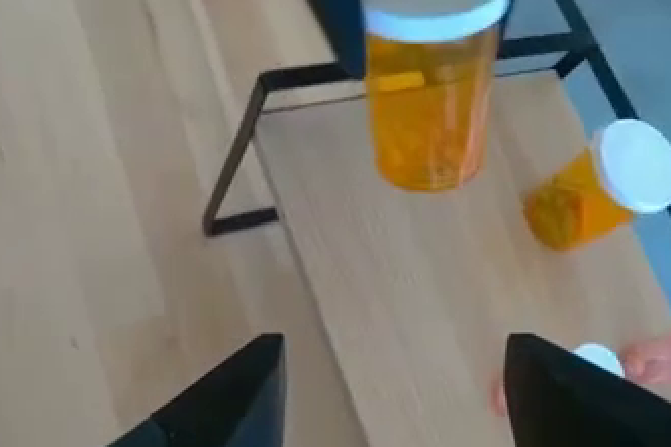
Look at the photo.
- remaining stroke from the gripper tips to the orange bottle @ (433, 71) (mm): 102
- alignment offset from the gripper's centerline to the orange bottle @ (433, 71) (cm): right by 2.2 and up by 4.1
